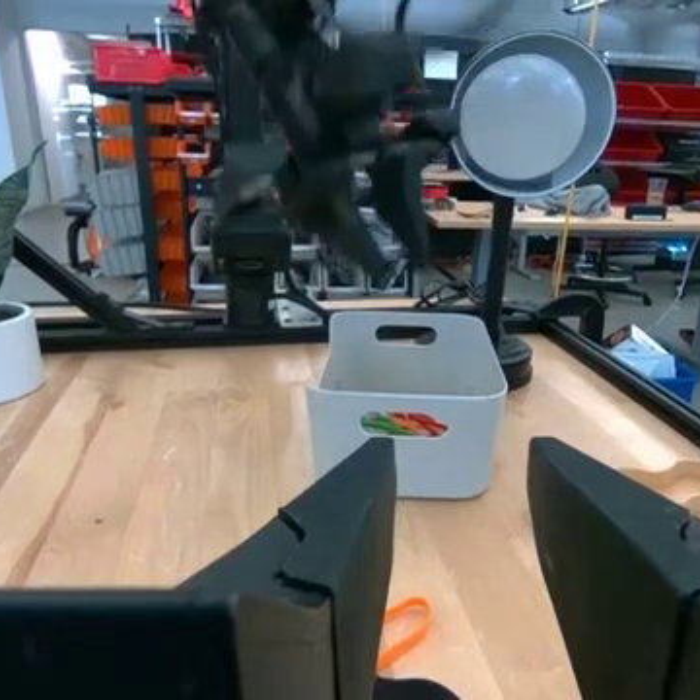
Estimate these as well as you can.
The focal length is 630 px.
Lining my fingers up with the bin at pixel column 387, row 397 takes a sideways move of 0.018 m left.
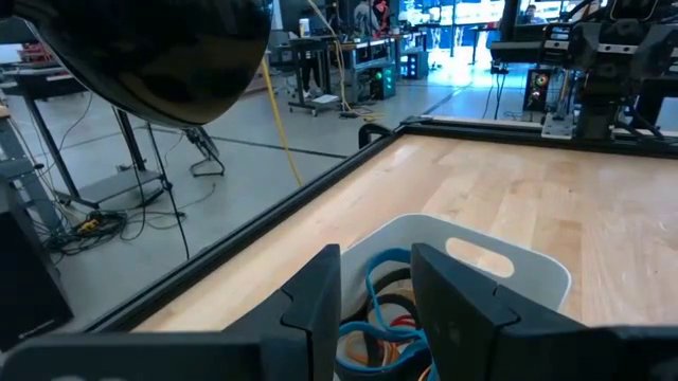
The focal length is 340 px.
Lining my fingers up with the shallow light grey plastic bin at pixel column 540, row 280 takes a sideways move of 0.132 m right.
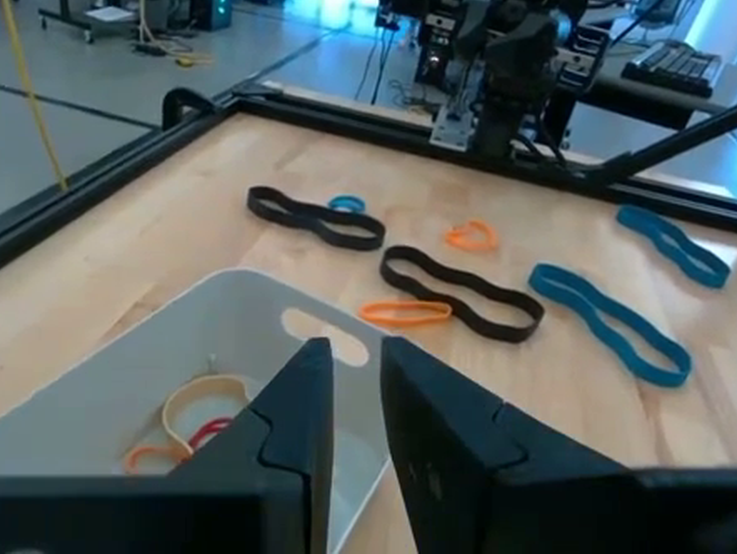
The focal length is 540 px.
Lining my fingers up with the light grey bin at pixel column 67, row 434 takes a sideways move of 0.119 m left.
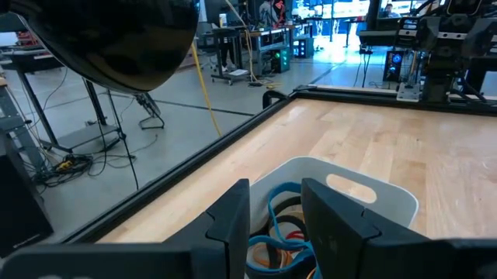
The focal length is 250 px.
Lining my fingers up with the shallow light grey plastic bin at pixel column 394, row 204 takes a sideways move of 0.130 m right.
